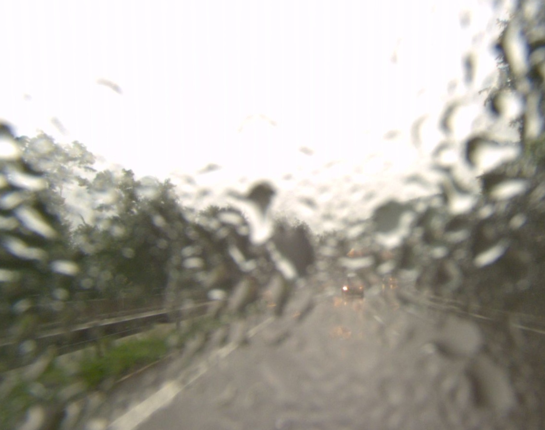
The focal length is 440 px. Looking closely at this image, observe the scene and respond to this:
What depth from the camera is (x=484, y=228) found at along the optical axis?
78.3 ft

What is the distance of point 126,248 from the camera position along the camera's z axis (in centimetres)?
3273

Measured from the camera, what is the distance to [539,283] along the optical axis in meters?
14.8

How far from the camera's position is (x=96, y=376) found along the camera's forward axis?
19.5 feet

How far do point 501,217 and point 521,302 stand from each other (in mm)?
6873

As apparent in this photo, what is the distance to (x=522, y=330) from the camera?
12.3m

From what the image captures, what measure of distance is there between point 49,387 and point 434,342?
849 centimetres

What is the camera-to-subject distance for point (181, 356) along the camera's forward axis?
29.4ft

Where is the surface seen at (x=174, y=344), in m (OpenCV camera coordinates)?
(-2.09, 2.81, 9.17)

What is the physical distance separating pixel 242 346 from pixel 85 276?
820 inches

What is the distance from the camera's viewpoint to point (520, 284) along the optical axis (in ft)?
53.5

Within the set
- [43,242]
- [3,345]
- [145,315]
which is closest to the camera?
[3,345]

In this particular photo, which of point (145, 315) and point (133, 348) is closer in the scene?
point (133, 348)

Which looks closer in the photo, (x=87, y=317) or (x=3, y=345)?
(x=3, y=345)

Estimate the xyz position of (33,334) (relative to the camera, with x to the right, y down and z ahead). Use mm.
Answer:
(-8471, 4336, 15614)

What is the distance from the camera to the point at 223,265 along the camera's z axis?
54692 millimetres

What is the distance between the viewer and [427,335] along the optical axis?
11667 mm

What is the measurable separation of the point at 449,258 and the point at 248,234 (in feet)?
140

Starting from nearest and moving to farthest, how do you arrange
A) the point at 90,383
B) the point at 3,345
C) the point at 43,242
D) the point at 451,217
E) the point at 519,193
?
1. the point at 90,383
2. the point at 3,345
3. the point at 519,193
4. the point at 43,242
5. the point at 451,217

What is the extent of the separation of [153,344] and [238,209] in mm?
63965

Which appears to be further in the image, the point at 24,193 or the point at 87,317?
the point at 24,193

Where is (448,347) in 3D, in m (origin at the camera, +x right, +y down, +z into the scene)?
(4.11, 3.08, 9.52)

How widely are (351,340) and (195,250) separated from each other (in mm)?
44731
